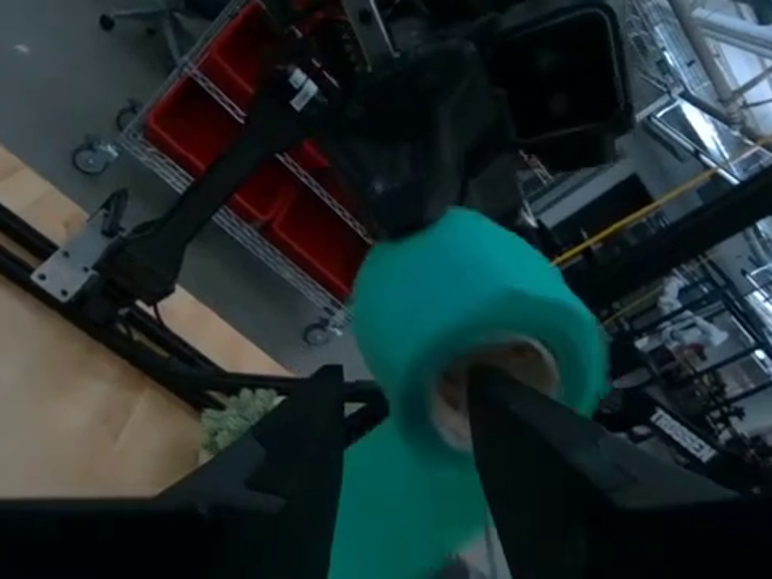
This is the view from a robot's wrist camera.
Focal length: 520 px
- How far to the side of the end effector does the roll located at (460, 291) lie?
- 1.3 cm to the right
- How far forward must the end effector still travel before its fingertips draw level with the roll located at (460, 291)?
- approximately 1.6 cm
